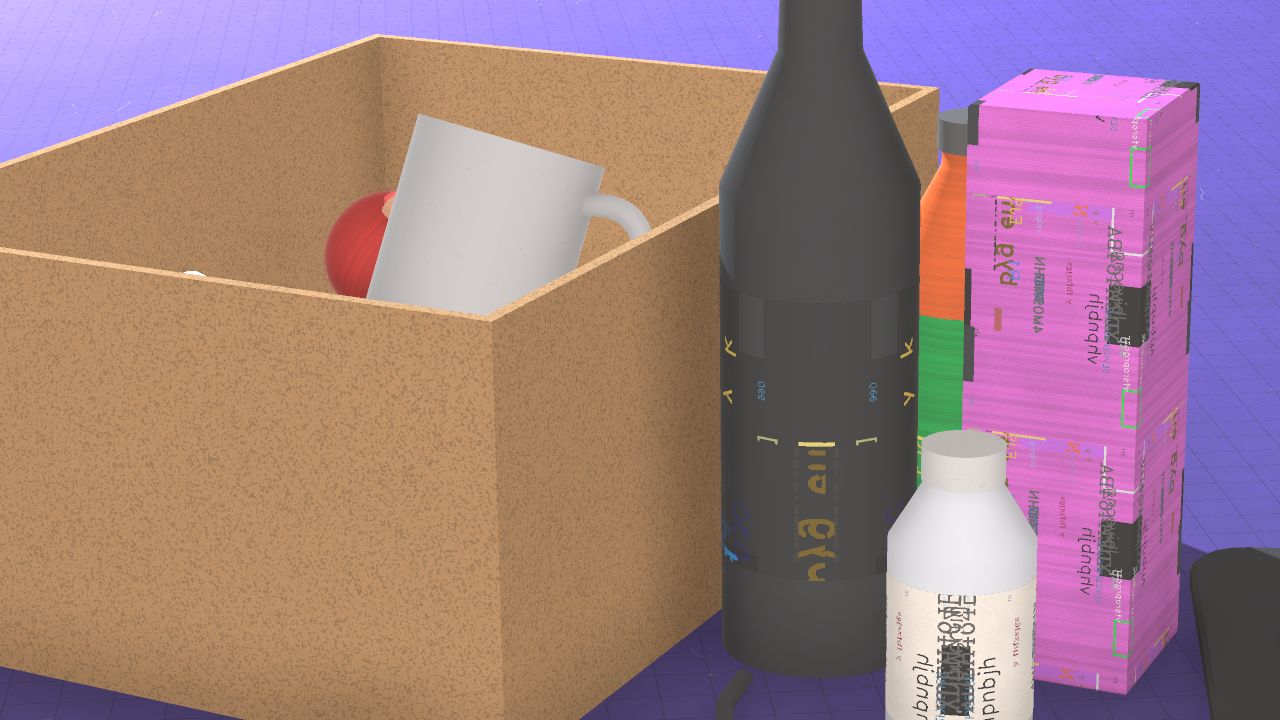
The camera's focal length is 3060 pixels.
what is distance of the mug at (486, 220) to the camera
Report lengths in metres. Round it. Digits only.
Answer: 1.26
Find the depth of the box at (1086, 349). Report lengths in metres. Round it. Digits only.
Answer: 1.12
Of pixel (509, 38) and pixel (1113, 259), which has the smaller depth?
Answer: pixel (1113, 259)
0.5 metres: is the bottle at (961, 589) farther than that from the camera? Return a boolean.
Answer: true
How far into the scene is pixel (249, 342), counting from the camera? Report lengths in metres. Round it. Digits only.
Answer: 1.09
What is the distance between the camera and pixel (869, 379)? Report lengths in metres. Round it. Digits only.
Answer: 1.14
